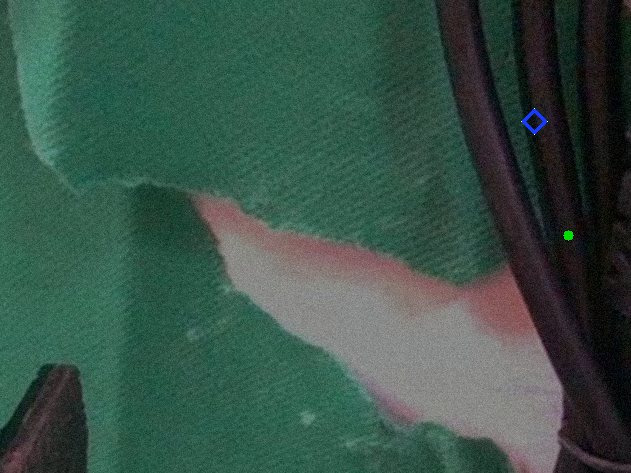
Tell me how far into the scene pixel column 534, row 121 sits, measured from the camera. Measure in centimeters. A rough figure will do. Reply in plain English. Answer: About 14 centimetres from the camera.
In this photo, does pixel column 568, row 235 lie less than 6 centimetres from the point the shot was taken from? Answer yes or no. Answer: No
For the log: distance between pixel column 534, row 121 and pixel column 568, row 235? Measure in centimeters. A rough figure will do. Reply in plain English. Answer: I'd say 2 centimetres.
